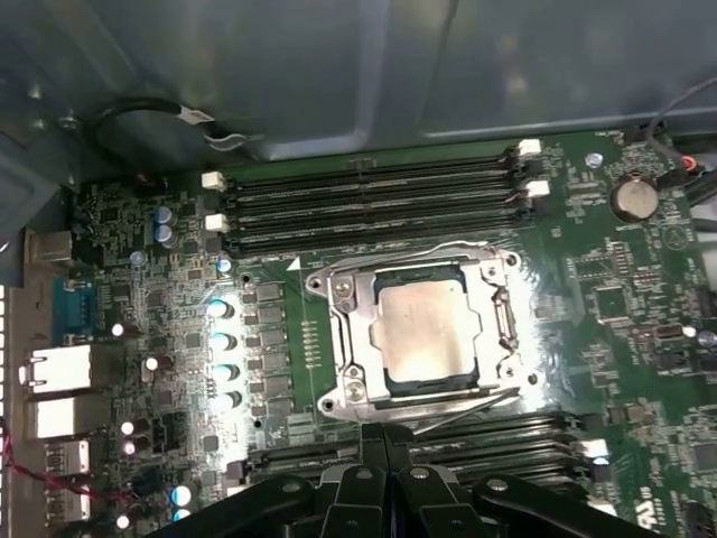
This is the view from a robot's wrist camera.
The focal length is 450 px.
depth reading for pixel (436, 446):
20 centimeters.
pixel (441, 418) observed depth:
20 centimeters.
lens-to-pixel (431, 350) distance:
20 centimeters.
sensor-to-pixel (462, 181) distance:
22 centimeters.
pixel (347, 419) distance from viewpoint:
20 centimeters.
